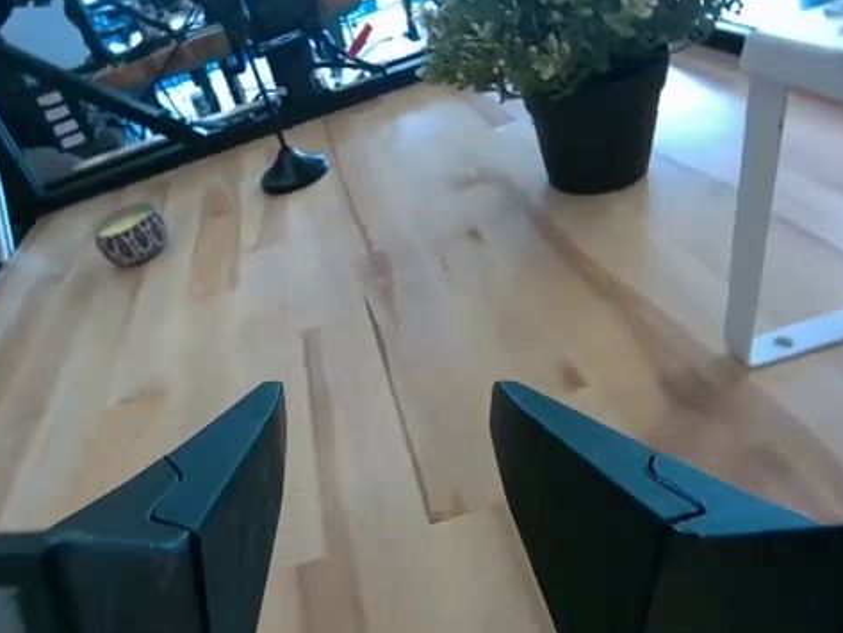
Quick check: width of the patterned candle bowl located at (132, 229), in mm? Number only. 58
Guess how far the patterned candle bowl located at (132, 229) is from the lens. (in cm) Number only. 49.8
